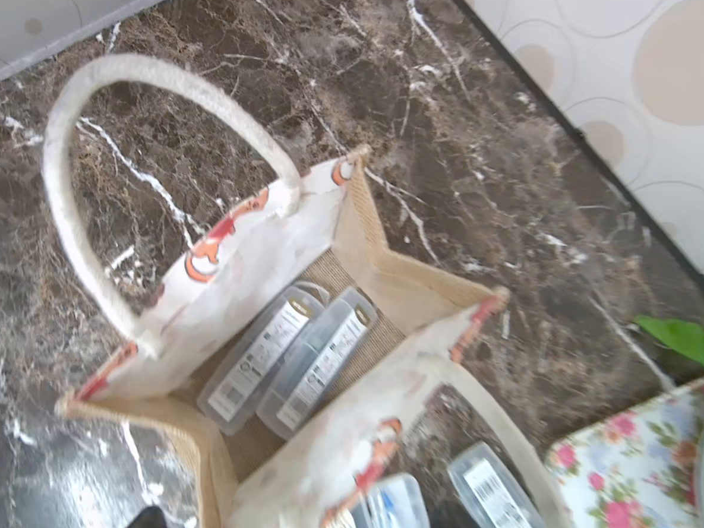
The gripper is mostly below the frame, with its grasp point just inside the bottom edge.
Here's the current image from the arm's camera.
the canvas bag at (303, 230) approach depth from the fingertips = 217 millimeters
